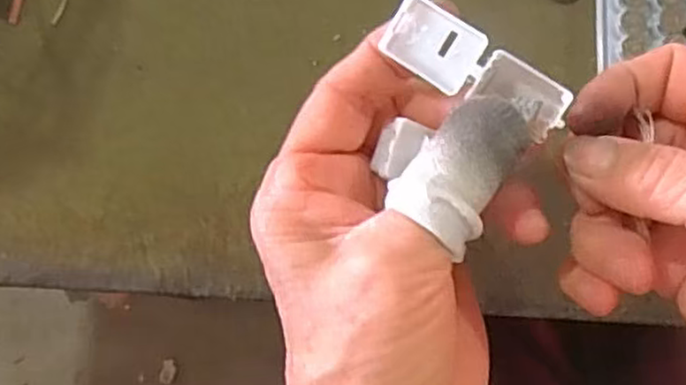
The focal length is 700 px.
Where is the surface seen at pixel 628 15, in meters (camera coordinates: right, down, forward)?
(0.119, -0.074, 0.285)

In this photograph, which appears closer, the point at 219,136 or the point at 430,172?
the point at 430,172

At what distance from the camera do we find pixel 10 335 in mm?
1087

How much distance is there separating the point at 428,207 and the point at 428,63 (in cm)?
4.5

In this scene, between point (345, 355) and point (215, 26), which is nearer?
point (345, 355)

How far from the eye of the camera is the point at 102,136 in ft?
1.056

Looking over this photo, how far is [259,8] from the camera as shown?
31.8 centimetres

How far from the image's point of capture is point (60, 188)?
1.060 ft

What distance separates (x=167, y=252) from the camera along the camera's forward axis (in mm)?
314

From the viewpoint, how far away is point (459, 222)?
188 millimetres

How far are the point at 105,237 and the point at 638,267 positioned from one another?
223 millimetres

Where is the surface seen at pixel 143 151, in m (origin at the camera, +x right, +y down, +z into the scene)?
(-0.088, -0.018, 0.319)

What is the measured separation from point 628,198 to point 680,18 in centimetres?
12.5

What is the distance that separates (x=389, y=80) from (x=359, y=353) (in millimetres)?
82

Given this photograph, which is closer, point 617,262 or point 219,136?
point 617,262

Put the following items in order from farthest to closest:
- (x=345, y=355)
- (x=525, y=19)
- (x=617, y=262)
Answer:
(x=525, y=19) > (x=617, y=262) > (x=345, y=355)

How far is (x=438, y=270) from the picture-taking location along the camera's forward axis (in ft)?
0.612

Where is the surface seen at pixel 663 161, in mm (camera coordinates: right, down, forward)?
(89, -9, 190)

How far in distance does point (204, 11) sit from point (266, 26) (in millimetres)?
29

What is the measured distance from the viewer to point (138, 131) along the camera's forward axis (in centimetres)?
31.9

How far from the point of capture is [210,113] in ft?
1.040

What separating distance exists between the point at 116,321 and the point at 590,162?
3.165 feet

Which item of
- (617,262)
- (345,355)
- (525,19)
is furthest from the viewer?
(525,19)
